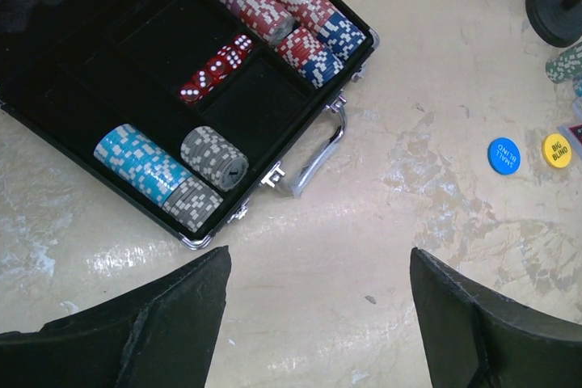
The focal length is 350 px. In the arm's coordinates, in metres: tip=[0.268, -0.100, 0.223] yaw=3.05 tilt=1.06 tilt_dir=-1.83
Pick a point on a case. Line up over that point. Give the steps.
Case: pixel (91, 70)
Going straight down, the gripper lands at: (265, 258)
Offset right in the image ≈ -0.165 m
Offset up in the image ≈ 0.164 m
Image right, in the arm's axes = (cos(yaw), sin(yaw)) = (cos(3.05), sin(3.05)) = (-0.996, 0.091)
Image up, in the arm's axes = (-sin(yaw), cos(yaw)) = (-0.091, -0.996)
Move = offset right · image right + offset up · image up = -0.165 · (-0.996, 0.091) + 0.164 · (-0.091, -0.996) = (0.149, -0.178) m
Goal = tip + move = (0.268, -0.100) + (0.149, -0.178) = (0.417, -0.278) m
Length of the move = √(0.149² + (-0.178)²) = 0.232 m
Lined up to begin with (within 0.02 m)? 0.232 ≥ 0.02, so no
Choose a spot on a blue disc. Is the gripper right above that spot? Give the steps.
Blue disc: pixel (503, 149)
Going straight down, the gripper lands at: (265, 258)
Offset right in the image ≈ 0.303 m
Offset up in the image ≈ 0.144 m
Image right, in the arm's axes = (cos(yaw), sin(yaw)) = (cos(3.05), sin(3.05)) = (-0.996, 0.091)
Image up, in the arm's axes = (-sin(yaw), cos(yaw)) = (-0.091, -0.996)
Move = offset right · image right + offset up · image up = 0.303 · (-0.996, 0.091) + 0.144 · (-0.091, -0.996) = (-0.315, -0.116) m
Goal = tip + move = (0.268, -0.100) + (-0.315, -0.116) = (-0.047, -0.216) m
Length of the move = √((-0.315)² + (-0.116)²) = 0.336 m
Lined up (within 0.02 m)? 0.336 ≥ 0.02, so no
